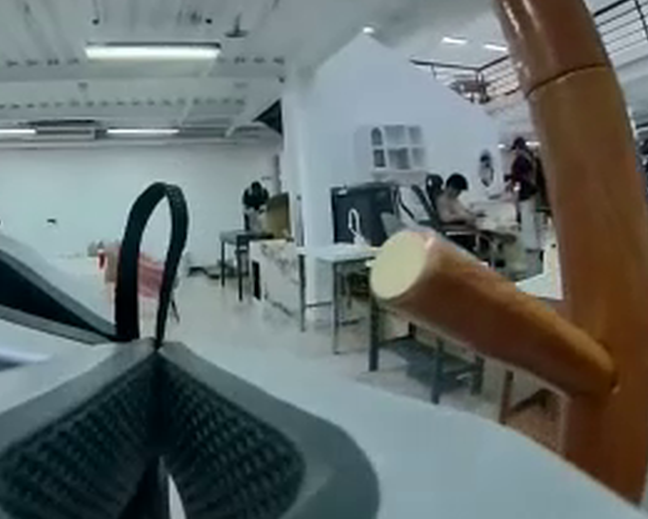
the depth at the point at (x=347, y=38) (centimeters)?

316.3

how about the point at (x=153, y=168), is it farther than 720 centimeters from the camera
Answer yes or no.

no

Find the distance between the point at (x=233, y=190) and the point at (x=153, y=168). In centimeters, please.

110.4

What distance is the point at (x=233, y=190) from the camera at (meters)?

4.864

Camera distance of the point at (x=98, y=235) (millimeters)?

4068

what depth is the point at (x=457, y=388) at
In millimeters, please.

2508

